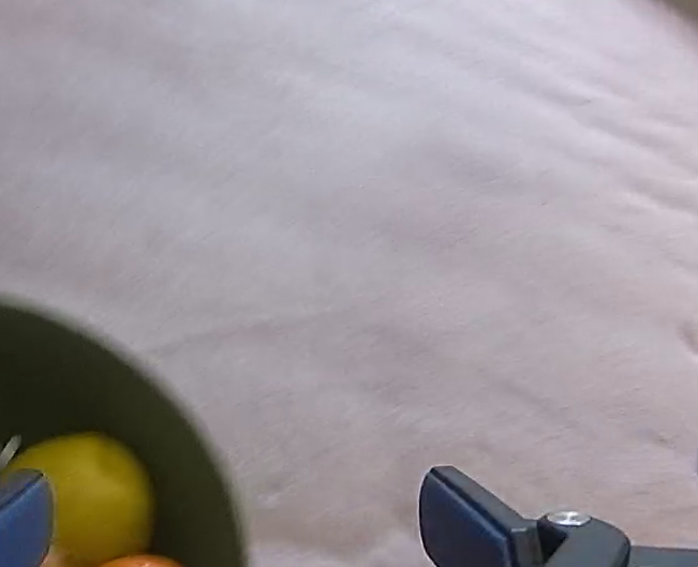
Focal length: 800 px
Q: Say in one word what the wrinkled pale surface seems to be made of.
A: Fabric
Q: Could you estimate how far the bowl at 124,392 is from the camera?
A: 28.5 cm, roughly.
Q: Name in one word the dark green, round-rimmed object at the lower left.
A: Bowl
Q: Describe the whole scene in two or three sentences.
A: A pale, slightly wrinkled cloth surface fills most of the view. At the lower left, a dark green bowl holds a round yellow item and part of an orange one. The dark blue and black jaws of a gripper reach in from the bottom of the picture.
